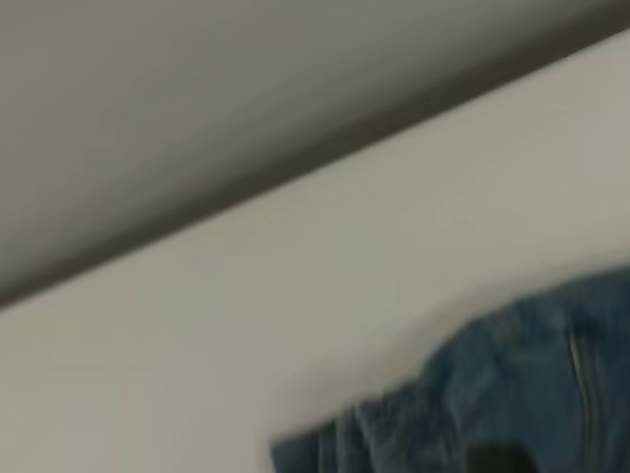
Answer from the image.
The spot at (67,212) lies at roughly 0.601 metres from the camera.
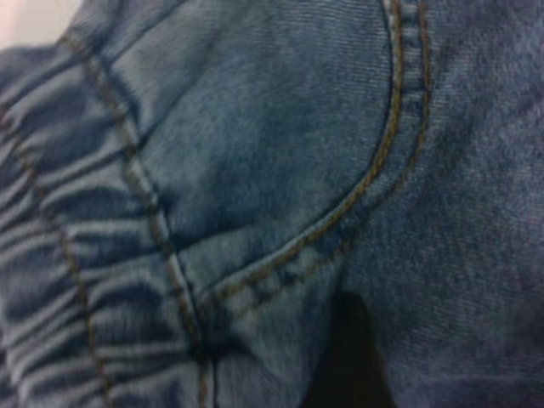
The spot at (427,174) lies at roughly 0.124 metres from the camera.
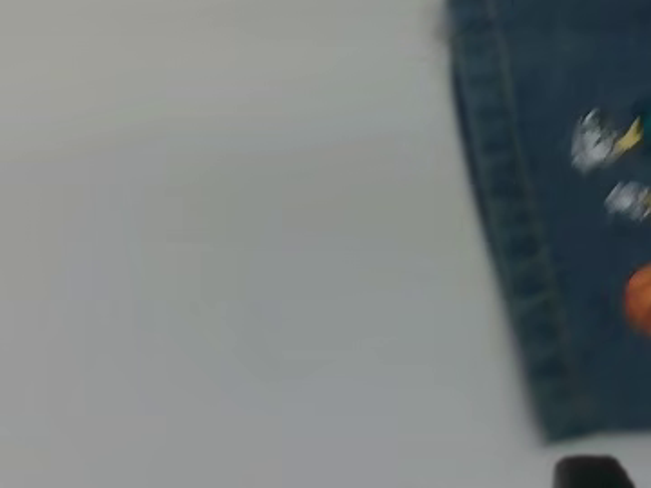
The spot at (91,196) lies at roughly 0.410 metres from the camera.
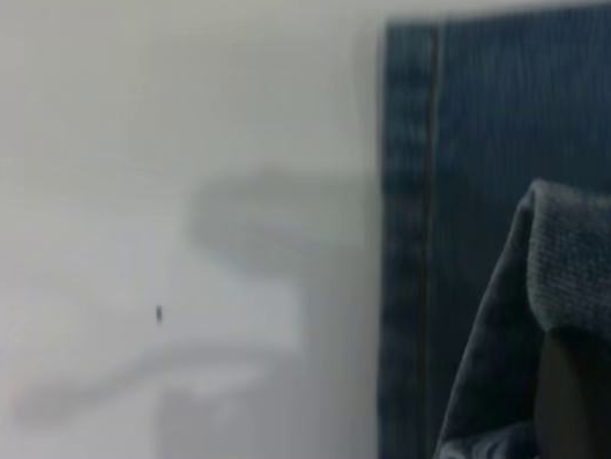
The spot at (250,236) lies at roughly 0.200 metres from the camera.
